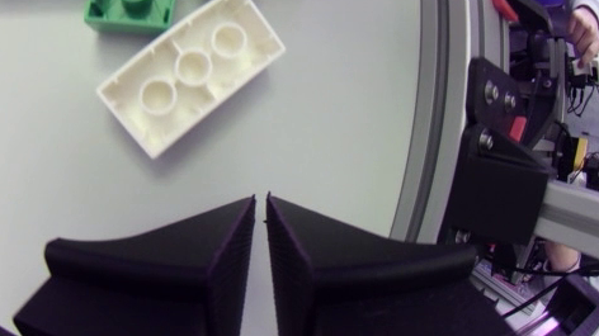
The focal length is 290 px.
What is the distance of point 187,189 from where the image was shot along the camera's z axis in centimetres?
12.0

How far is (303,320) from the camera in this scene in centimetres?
5.8

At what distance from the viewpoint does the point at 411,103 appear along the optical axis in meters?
0.174

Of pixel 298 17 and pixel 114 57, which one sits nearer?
pixel 114 57

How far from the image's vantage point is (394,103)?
0.166 m

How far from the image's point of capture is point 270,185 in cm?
13.9

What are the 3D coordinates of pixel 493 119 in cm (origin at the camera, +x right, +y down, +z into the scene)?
(12.4, -2.5, 15.2)

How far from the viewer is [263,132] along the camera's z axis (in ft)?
0.426

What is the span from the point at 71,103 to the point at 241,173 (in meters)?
0.081

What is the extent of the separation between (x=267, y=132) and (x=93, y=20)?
0.088 metres

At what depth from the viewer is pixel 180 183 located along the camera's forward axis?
0.386ft

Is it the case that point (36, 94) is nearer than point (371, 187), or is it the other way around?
point (36, 94)

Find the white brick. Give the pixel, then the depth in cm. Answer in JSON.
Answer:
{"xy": [193, 70], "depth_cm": 9.0}

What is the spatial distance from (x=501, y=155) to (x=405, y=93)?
74 mm

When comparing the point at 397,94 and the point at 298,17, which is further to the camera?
the point at 397,94

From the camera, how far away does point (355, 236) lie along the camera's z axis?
7.3 cm

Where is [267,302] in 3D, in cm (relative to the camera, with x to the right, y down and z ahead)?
(-1.7, 8.2, 16.0)

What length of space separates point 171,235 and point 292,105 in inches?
3.42
